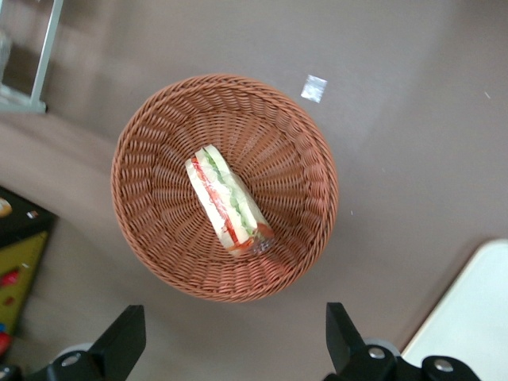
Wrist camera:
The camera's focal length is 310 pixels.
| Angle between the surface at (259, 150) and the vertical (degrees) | 84 |
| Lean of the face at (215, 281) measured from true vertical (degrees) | 29 |
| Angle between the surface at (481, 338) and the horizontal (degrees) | 2 |
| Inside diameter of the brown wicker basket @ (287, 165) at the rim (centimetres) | 27.3 |
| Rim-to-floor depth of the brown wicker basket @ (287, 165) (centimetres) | 4.4 |
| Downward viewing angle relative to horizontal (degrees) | 77 |
